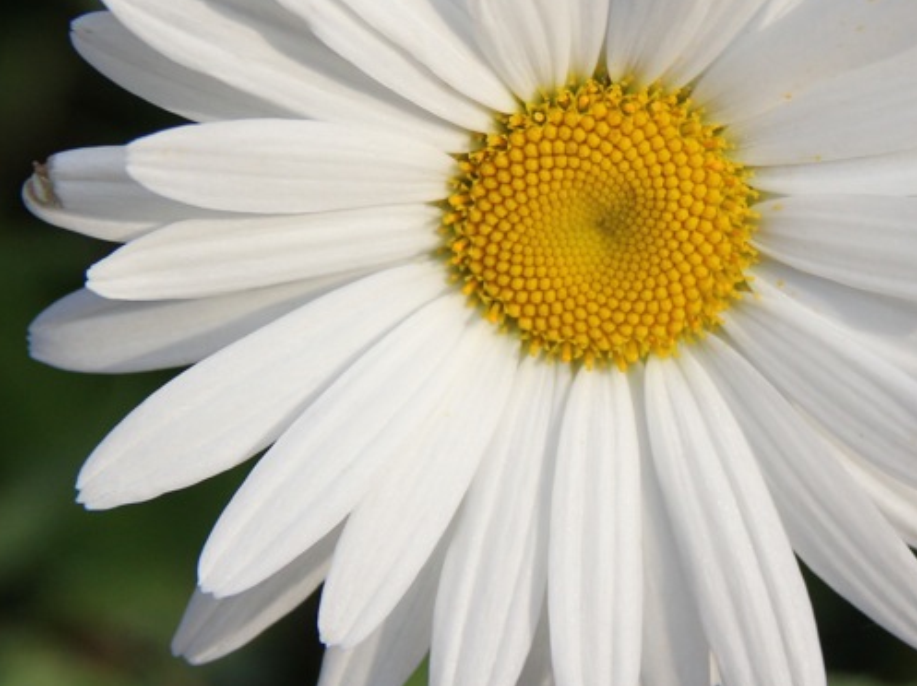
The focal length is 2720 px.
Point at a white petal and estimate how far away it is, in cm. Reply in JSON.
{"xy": [738, 572], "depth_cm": 16.5}
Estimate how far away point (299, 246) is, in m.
0.168
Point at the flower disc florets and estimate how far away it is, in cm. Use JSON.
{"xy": [600, 222], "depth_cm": 17.7}
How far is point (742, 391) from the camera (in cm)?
17.5
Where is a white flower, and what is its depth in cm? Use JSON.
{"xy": [613, 238], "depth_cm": 17.6}
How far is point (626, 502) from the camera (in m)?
0.172
